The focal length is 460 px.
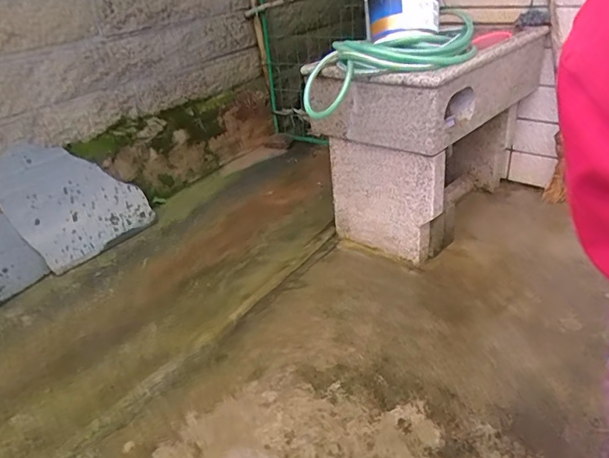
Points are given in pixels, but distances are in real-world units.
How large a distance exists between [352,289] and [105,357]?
84.9cm

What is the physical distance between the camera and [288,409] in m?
1.208

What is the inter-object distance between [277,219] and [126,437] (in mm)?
1184

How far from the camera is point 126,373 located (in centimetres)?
145.5

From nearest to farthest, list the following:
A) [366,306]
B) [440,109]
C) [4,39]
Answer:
[440,109], [366,306], [4,39]

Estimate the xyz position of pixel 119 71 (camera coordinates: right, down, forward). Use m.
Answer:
(-0.793, -0.675, 1.995)

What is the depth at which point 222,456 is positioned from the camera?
3.627 feet

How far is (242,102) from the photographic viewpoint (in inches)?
97.11

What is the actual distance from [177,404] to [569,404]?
98.7 centimetres

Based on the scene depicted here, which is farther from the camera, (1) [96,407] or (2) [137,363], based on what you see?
(2) [137,363]

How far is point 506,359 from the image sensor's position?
49.76 inches

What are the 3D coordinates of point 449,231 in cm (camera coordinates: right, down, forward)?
(52.7, 0.8, 168.6)

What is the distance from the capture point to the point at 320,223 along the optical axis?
82.05 inches

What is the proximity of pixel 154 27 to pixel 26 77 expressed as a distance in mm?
580

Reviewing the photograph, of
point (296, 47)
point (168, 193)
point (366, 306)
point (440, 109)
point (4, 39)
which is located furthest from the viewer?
point (296, 47)

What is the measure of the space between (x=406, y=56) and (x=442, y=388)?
942 millimetres

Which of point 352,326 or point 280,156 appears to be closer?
point 352,326

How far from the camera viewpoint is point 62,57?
1814 mm

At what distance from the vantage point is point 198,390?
1277 millimetres

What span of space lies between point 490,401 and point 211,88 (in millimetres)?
1902

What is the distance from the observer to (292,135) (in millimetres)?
2687

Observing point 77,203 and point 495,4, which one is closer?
point 495,4

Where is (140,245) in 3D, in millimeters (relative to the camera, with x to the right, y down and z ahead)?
(-717, 71, 2031)
